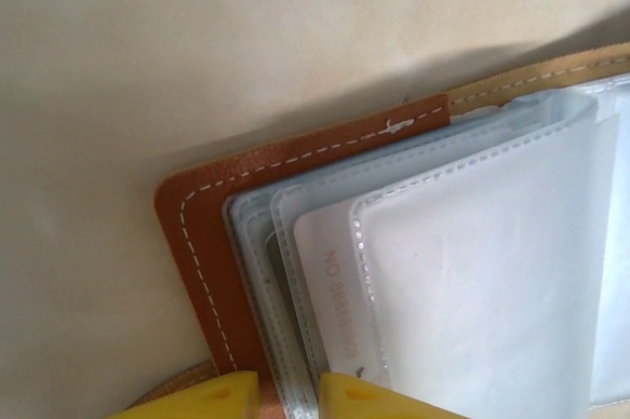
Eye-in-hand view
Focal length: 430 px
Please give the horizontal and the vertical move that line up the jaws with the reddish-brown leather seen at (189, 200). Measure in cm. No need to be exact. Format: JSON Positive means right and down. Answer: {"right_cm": -2, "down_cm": -5}
